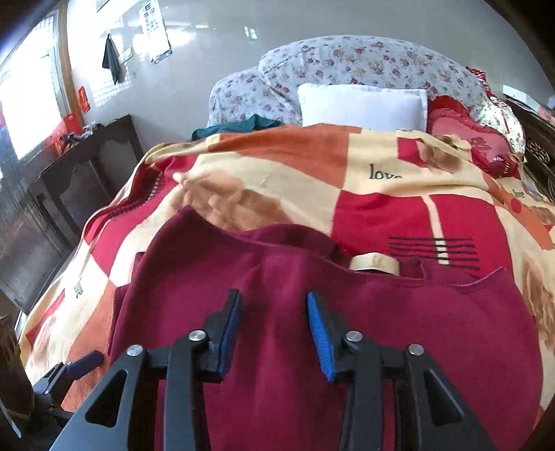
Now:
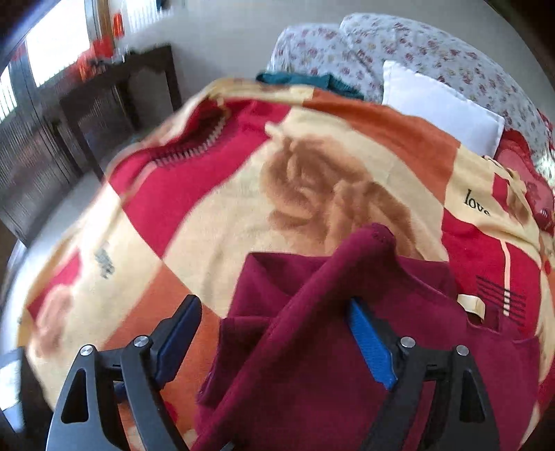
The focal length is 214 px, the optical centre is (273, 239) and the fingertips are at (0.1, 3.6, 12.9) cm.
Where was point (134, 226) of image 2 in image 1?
[96, 261]
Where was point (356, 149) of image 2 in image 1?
[239, 170]
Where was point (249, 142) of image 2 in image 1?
[167, 190]
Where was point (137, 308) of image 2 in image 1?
[94, 314]
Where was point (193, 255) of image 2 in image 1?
[122, 269]
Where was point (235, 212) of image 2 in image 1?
[146, 236]
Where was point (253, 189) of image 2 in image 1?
[160, 220]
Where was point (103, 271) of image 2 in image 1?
[76, 295]
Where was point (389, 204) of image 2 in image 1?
[260, 202]
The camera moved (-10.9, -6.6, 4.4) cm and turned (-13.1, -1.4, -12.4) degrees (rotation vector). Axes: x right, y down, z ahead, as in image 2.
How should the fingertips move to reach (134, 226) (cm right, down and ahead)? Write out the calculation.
Same point in image 1: (96, 261)
Lens distortion: too large to triangulate
Depth by eye ≈ 20.2 cm
Right of the camera ≈ -15.6 cm
Down from the camera ≈ -1.5 cm
From the fingertips = (right, down, depth) - fingertips = (-15.6, -1.5, 20.2) - (0.1, 3.6, 12.9) = (-15.7, -5.1, 7.3) cm
Is that point where the fingertips would close? no
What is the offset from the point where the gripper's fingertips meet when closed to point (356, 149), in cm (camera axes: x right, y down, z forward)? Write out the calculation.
Same point in image 1: (239, 170)
Lens distortion: too large to triangulate
Depth by eye ≈ 21.6 cm
Right of the camera ≈ 9.4 cm
Down from the camera ≈ -10.4 cm
From the fingertips = (right, down, depth) - fingertips = (9.4, -10.4, 21.6) - (0.1, 3.6, 12.9) = (9.3, -14.0, 8.7) cm
Is that point where the fingertips would close? no
